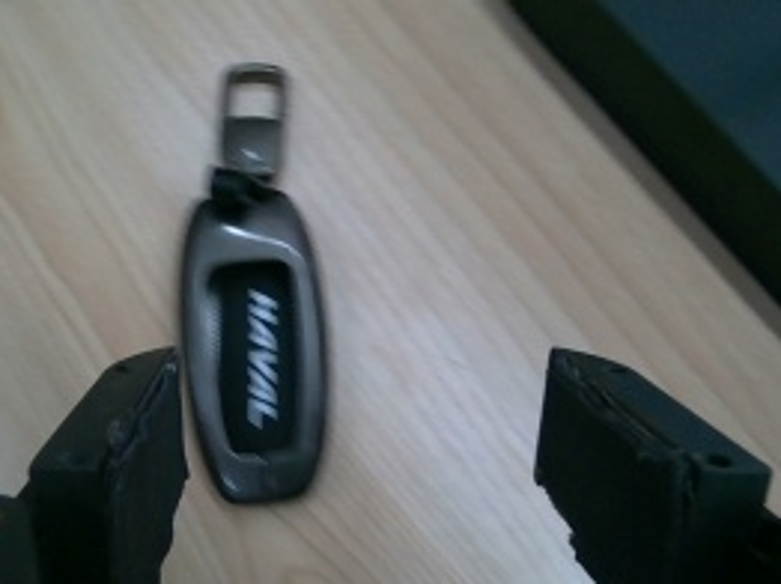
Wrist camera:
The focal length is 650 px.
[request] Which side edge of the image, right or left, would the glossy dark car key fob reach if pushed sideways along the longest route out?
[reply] Right
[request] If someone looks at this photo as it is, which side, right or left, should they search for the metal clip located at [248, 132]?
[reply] Left
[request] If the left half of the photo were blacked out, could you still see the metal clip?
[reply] No
